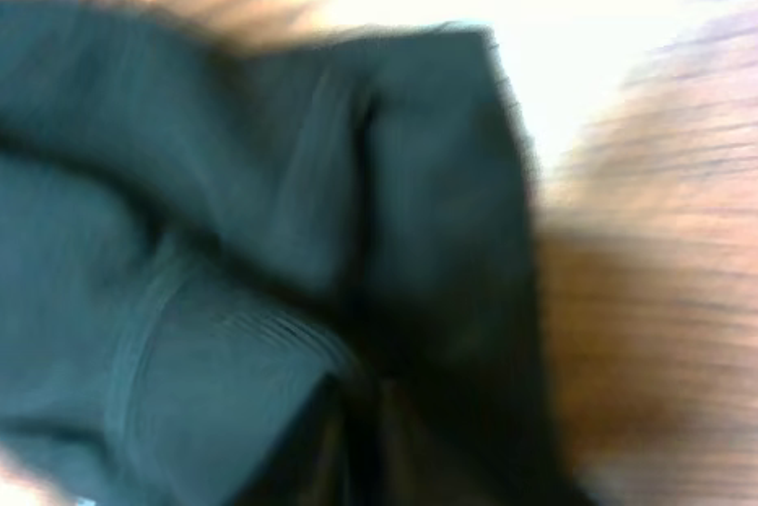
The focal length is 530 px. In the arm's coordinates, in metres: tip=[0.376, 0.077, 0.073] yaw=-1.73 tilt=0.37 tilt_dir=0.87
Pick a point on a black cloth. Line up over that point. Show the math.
Black cloth: pixel (213, 228)
Where the gripper would land: (434, 274)
Offset right in the picture: about -0.068 m
Offset up in the picture: about 0.010 m
Picture right, in the arm's axes = (cos(yaw), sin(yaw)) = (cos(-1.73), sin(-1.73)) = (-0.159, -0.987)
Picture up, in the arm's axes = (-sin(yaw), cos(yaw)) = (0.987, -0.159)
Move = offset right * picture right + offset up * picture up = -0.068 * (-0.159, -0.987) + 0.010 * (0.987, -0.159) = (0.021, 0.066) m
Goal = tip + move = (0.376, 0.077) + (0.021, 0.066) = (0.397, 0.143) m
Distance to move = sqrt(0.021^2 + 0.066^2) = 0.069 m
Lined up already (within 0.02 m)? 0.069 >= 0.02, so no
